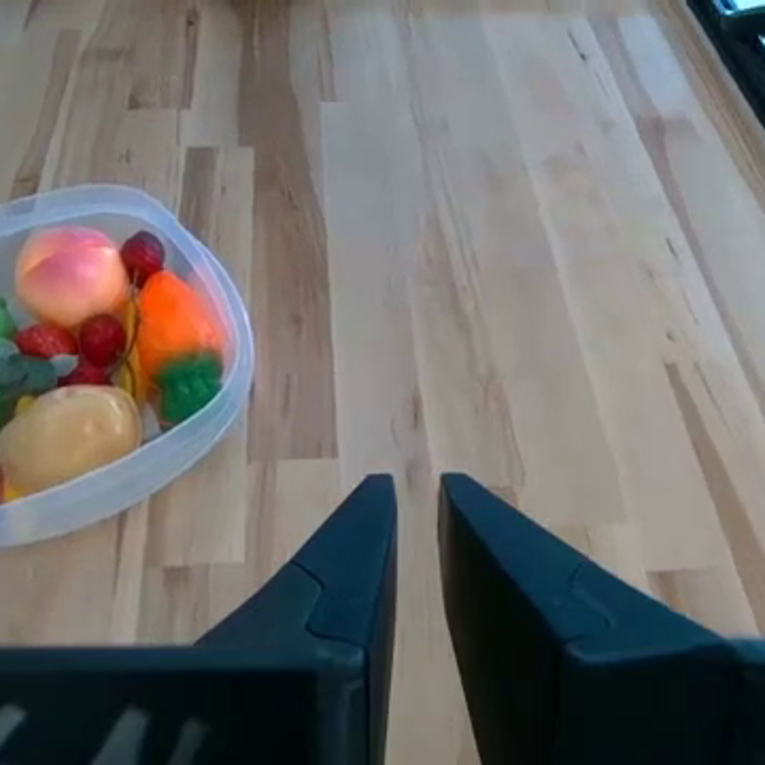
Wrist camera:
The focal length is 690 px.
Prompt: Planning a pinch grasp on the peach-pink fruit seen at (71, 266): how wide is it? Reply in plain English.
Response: To grasp the peach-pink fruit seen at (71, 266), the gripper must open about 2.0 inches.

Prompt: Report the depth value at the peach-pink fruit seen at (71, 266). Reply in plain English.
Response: Looking through the camera, the peach-pink fruit seen at (71, 266) is about 13.0 inches away.

